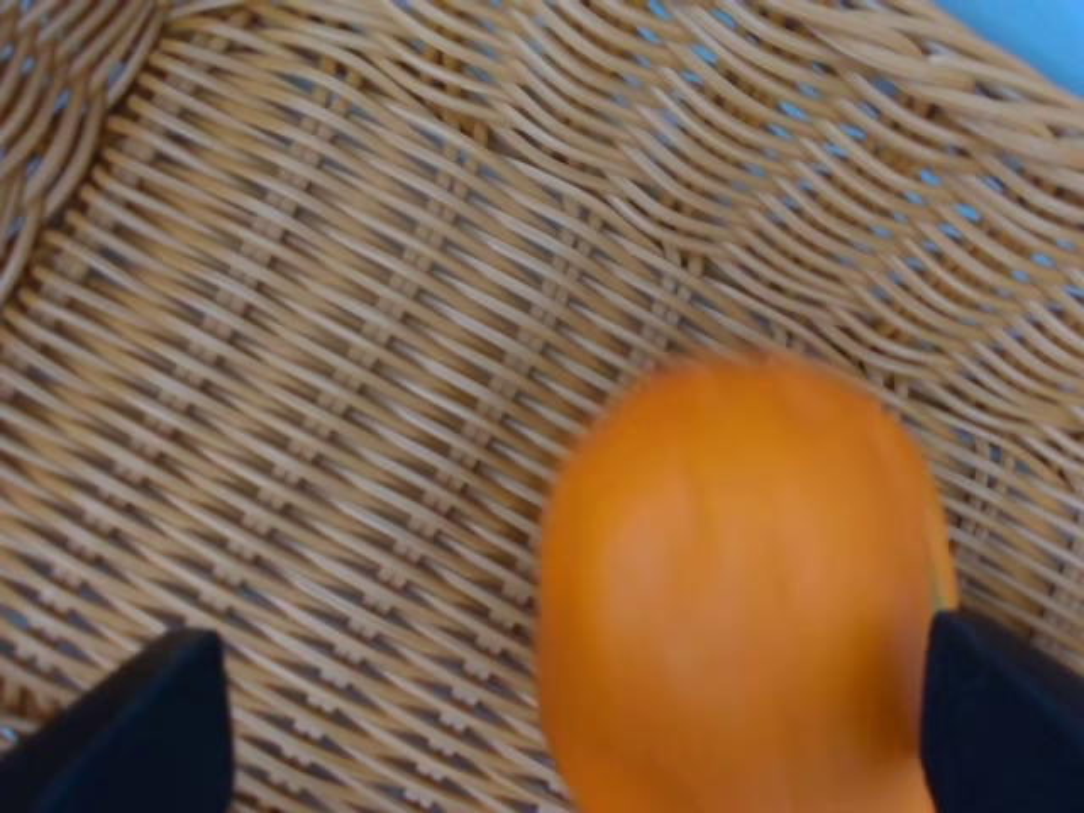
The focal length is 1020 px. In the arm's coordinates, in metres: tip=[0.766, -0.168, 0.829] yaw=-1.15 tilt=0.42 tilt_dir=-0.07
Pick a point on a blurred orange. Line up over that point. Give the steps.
Blurred orange: at (746, 578)
Where the gripper would land: (517, 606)
Offset right in the picture ≈ 0.025 m
Offset up in the picture ≈ 0.009 m
Picture right, in the arm's axes = (cos(yaw), sin(yaw)) = (cos(-1.15), sin(-1.15)) = (0.408, -0.913)
Picture up, in the arm's axes = (-sin(yaw), cos(yaw)) = (0.913, 0.408)
Move = offset right × picture right + offset up × picture up = 0.025 × (0.408, -0.913) + 0.009 × (0.913, 0.408) = (0.018, -0.019) m
Goal = tip + move = (0.766, -0.168) + (0.018, -0.019) = (0.784, -0.187) m
Length of the move = √(0.018² + (-0.019)²) = 0.026 m
Lined up already (within 0.02 m)? 0.026 ≥ 0.02, so no
